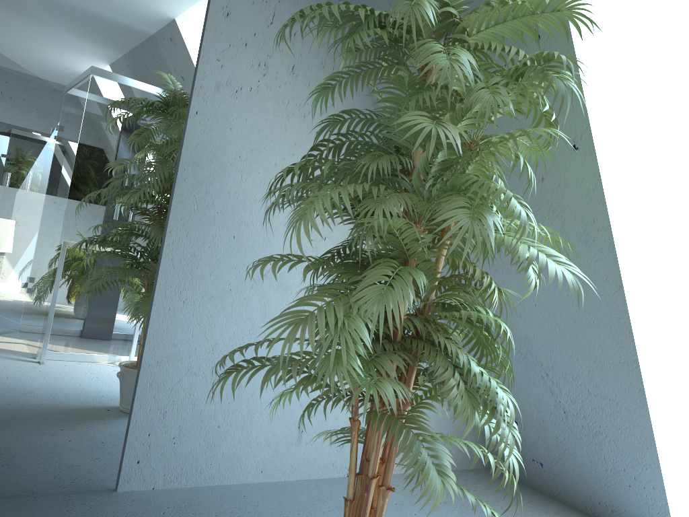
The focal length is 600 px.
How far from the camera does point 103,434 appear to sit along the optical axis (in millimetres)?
2328

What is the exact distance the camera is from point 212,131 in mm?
2445

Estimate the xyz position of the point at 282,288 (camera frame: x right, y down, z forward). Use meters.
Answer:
(-0.28, 0.14, 2.70)

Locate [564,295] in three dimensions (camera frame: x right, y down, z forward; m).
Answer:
(0.92, 0.15, 2.50)

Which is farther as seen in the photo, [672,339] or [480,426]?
[672,339]

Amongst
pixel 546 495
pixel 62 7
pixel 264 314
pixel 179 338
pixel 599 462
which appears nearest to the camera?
pixel 62 7

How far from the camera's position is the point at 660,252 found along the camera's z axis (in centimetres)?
237

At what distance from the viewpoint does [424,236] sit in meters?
2.05

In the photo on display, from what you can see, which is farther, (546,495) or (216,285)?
(546,495)

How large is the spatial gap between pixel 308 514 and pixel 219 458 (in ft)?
1.49

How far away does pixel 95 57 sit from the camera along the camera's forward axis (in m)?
2.18

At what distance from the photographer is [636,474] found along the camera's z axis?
2679mm

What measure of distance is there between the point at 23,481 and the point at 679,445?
2.68 meters

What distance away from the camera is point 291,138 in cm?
265

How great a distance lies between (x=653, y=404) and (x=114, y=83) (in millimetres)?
2485

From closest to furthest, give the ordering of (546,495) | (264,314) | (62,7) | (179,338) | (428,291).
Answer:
(428,291), (62,7), (179,338), (264,314), (546,495)

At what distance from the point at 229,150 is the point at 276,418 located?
1.22m

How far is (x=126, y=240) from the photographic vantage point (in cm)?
231

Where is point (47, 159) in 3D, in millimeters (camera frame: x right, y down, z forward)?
(-1058, -351, 2125)

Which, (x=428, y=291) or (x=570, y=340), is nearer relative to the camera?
(x=428, y=291)

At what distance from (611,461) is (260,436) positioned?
64.1 inches

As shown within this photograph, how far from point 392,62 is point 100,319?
1.44 m

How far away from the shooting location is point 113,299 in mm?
2299
